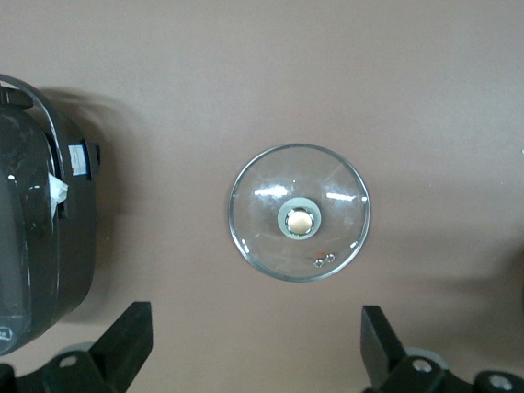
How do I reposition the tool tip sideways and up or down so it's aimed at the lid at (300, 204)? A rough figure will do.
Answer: 42 mm right, 3 mm up
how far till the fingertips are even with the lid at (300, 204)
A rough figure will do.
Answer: roughly 406 mm
